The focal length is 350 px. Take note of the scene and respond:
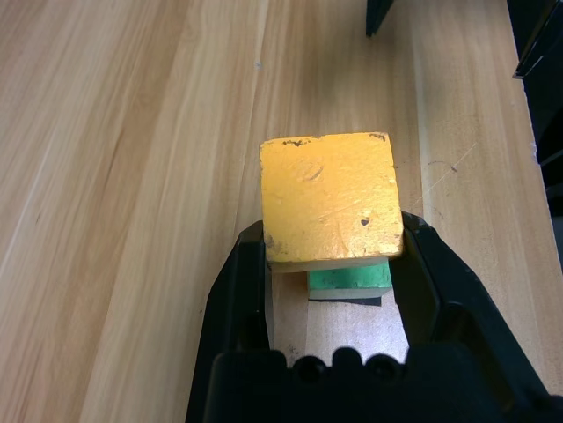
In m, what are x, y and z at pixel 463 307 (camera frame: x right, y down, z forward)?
(0.043, 0.022, 0.082)

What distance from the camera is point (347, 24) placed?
0.326 metres

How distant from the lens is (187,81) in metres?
0.306

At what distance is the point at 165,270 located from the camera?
0.249 m

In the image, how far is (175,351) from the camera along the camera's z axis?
0.755 feet

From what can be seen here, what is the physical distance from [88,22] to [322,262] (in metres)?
0.345

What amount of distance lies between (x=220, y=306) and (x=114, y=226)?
204 mm

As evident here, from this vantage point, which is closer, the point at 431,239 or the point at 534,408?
the point at 534,408

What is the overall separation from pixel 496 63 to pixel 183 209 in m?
0.295

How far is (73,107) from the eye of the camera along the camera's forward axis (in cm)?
29.5

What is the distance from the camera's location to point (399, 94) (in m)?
0.296

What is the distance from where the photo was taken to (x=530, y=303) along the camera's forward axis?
0.232m

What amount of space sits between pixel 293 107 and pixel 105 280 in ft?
0.653

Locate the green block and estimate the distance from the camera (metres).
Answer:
(349, 278), 0.163 metres

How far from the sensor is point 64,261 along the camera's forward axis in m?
0.252

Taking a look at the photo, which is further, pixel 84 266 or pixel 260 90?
pixel 260 90

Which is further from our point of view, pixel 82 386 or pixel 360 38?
pixel 360 38

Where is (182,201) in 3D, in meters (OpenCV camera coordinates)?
(-0.076, -0.009, 0.268)
